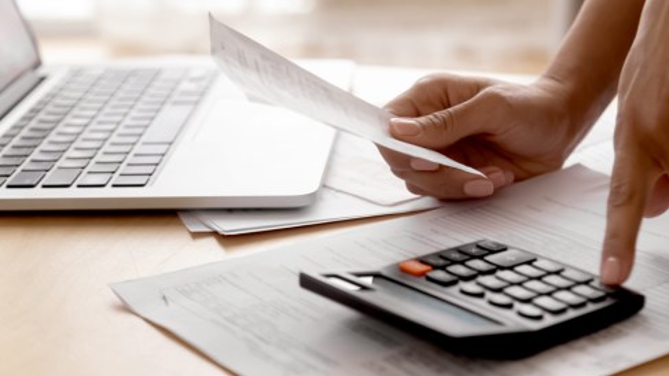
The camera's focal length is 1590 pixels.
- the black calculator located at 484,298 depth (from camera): 650 millimeters
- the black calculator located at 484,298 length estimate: 140 millimeters
